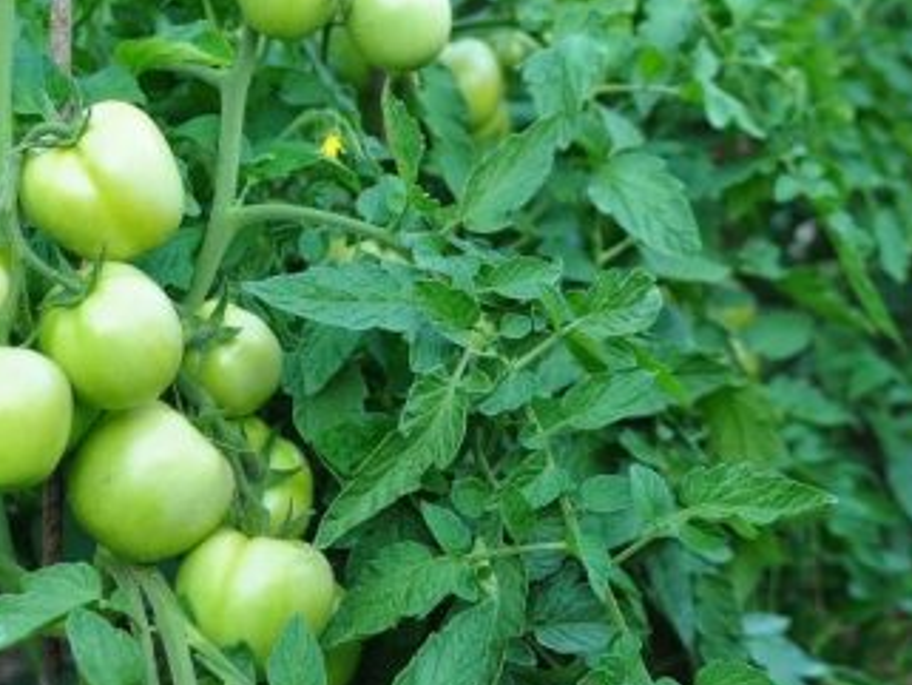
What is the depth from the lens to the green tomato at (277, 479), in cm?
121.8
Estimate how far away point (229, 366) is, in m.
1.199
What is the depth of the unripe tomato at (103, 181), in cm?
110.2
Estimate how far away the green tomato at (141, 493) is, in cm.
111.8
